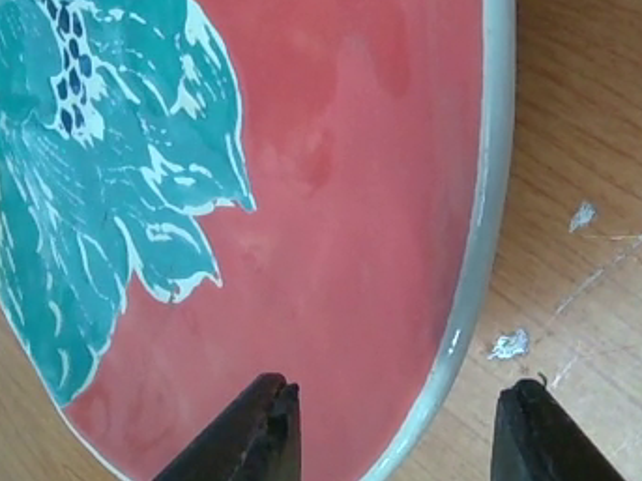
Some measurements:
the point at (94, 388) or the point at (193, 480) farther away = point at (94, 388)
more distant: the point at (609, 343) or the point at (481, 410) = point at (481, 410)
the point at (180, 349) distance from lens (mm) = 185
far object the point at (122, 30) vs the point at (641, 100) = point at (122, 30)
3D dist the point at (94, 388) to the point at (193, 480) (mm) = 151
